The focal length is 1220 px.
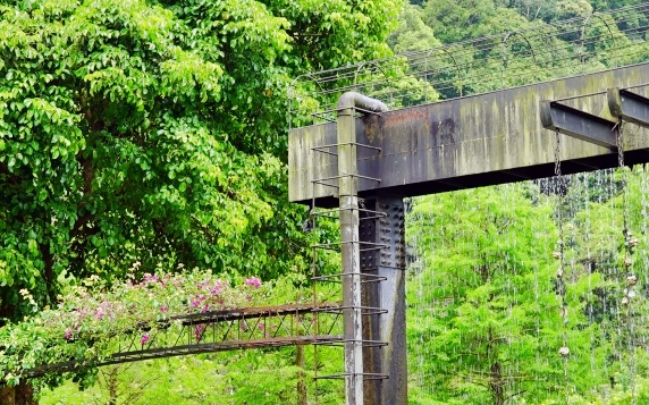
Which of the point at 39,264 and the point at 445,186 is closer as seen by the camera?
the point at 445,186

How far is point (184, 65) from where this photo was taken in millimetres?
19160

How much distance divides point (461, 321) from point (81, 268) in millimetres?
8950

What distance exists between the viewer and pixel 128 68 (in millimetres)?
19294

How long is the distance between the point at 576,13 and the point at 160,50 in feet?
141

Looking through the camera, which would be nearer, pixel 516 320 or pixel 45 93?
pixel 45 93

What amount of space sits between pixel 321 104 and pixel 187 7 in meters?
3.09

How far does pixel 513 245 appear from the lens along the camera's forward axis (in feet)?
90.5

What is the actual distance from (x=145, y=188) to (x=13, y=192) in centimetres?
218

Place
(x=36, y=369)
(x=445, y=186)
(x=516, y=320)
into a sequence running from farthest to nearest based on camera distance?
(x=516, y=320) → (x=36, y=369) → (x=445, y=186)

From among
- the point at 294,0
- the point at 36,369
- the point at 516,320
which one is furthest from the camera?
the point at 516,320

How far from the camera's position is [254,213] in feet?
69.2

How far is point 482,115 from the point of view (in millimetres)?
14056

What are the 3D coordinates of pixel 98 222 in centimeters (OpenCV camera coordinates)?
(-393, 36, 2139)

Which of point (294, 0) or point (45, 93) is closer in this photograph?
point (45, 93)

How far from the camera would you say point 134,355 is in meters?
17.2

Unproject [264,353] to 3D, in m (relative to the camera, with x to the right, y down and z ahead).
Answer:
(-1.41, 3.59, 28.95)

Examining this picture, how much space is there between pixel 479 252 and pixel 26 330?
39.9 ft

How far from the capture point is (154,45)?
1937 cm

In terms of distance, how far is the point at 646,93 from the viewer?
516 inches

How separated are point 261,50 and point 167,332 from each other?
5990 millimetres

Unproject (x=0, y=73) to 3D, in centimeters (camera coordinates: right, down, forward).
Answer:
(-500, -199, 1920)

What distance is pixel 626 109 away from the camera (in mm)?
12754
